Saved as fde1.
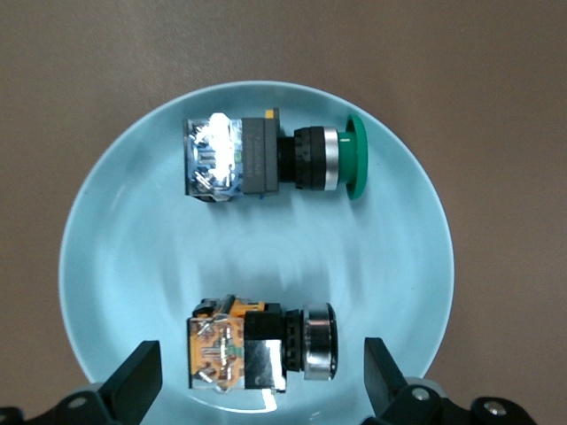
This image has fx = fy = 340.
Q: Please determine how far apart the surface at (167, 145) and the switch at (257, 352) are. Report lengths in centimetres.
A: 10.5 cm.
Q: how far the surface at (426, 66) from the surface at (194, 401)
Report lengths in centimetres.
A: 21.2 cm.
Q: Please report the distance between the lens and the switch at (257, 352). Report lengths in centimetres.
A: 15.0 cm.
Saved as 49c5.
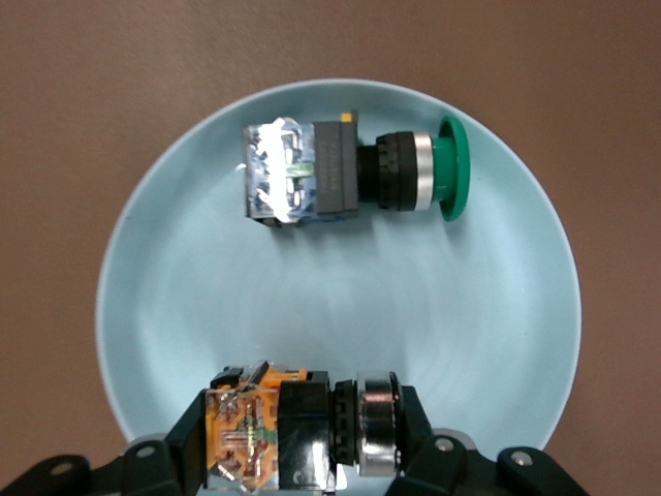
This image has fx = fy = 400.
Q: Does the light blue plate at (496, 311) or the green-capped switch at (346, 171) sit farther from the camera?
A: The light blue plate.
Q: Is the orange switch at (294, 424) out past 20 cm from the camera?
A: No.
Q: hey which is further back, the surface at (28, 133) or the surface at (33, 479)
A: The surface at (28, 133).
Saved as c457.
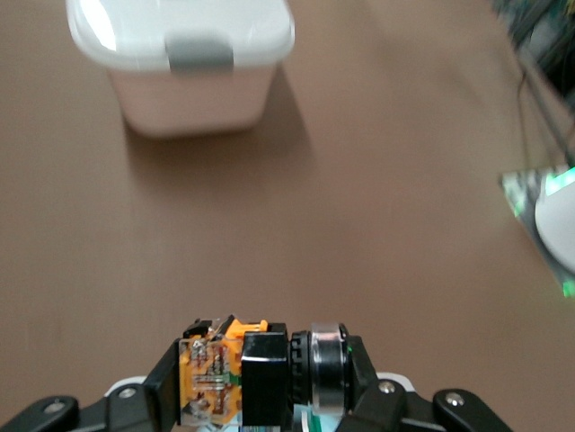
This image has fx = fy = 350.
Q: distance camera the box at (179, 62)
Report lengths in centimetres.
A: 34.9 cm.
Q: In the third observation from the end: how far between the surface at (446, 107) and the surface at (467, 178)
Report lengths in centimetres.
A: 3.9 cm.
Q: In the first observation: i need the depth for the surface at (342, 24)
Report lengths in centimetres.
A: 17.2 cm.
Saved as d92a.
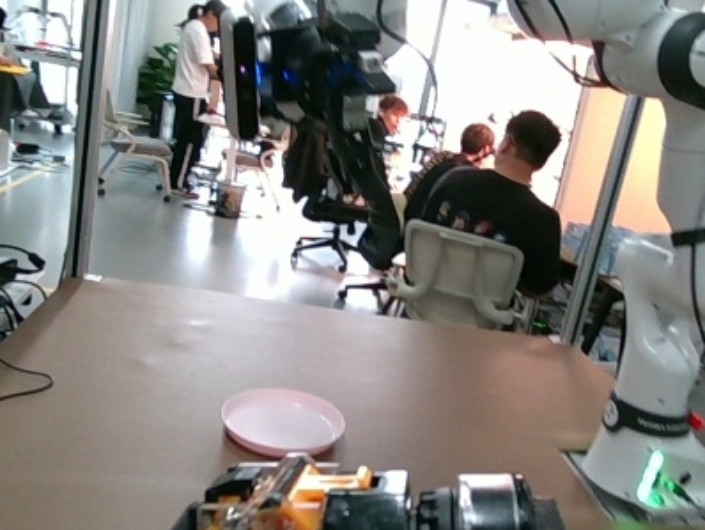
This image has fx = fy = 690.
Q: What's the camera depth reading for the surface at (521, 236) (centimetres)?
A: 239.7 cm.
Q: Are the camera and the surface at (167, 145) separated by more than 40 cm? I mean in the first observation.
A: No.
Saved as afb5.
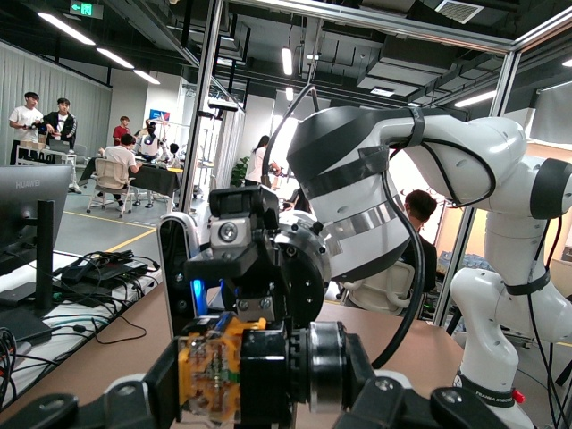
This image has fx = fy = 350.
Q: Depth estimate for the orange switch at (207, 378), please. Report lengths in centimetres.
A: 12.9 cm.
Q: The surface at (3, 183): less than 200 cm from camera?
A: Yes.
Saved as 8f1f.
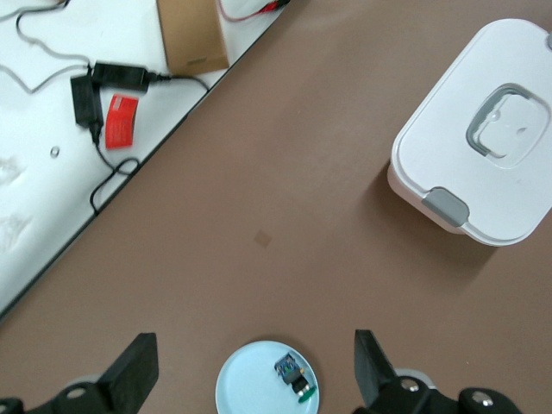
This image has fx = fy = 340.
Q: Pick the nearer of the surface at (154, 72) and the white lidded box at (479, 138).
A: The white lidded box at (479, 138).
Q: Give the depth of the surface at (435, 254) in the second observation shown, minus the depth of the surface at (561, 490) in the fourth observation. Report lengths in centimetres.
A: -84.2 cm.
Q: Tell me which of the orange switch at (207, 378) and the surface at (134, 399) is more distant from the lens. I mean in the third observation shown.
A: The orange switch at (207, 378).
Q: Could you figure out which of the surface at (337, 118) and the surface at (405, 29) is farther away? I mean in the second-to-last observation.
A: The surface at (405, 29).
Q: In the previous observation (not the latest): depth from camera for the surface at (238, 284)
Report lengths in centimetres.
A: 22.0 cm.
